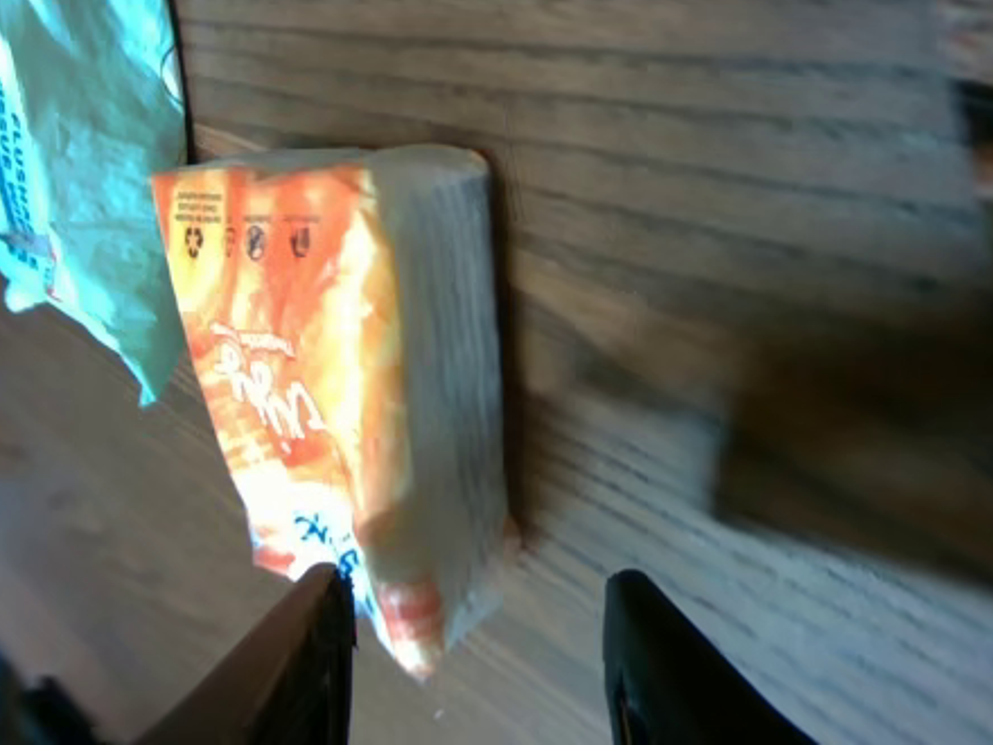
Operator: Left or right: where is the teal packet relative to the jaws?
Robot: Left
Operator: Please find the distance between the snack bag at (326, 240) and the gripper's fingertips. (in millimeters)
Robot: 51 millimeters
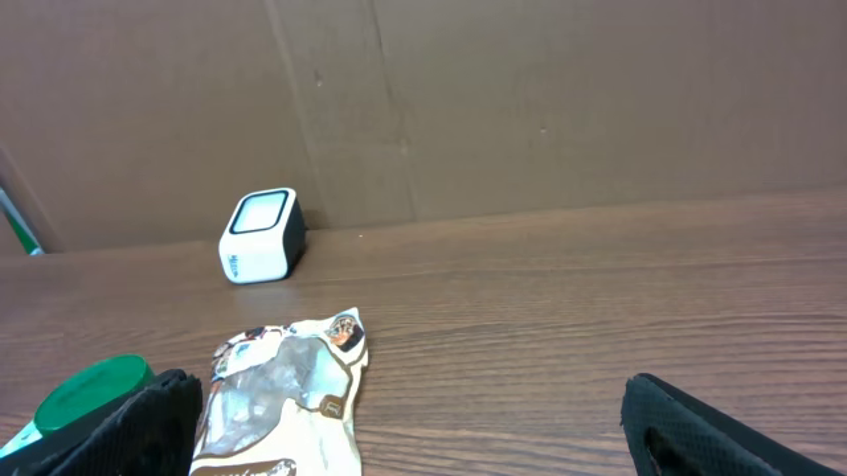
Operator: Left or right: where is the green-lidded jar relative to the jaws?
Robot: Left
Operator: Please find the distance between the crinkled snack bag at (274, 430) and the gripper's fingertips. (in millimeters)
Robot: 250 millimeters
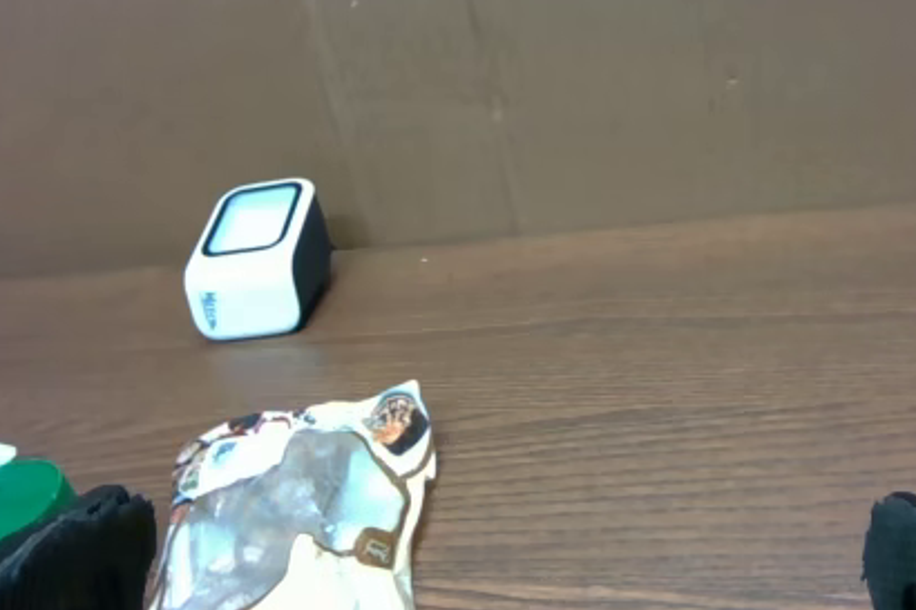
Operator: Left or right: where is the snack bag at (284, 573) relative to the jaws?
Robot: Left
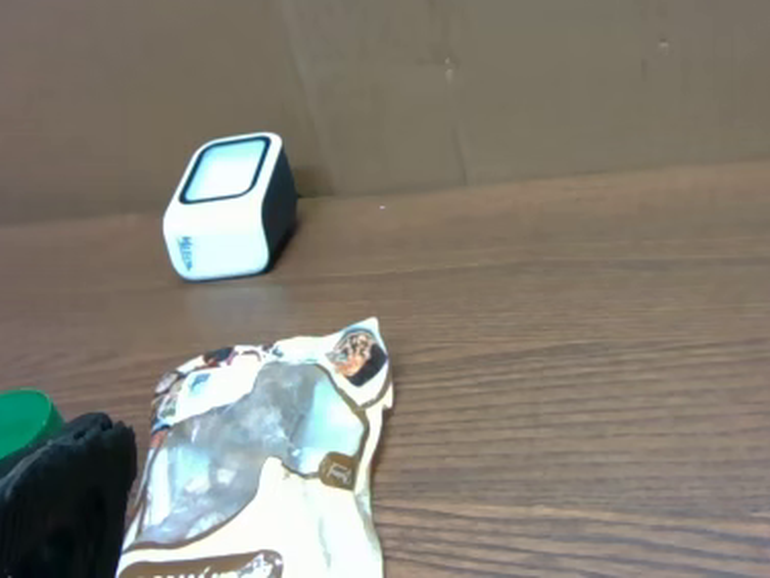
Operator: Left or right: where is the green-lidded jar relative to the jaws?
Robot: Left
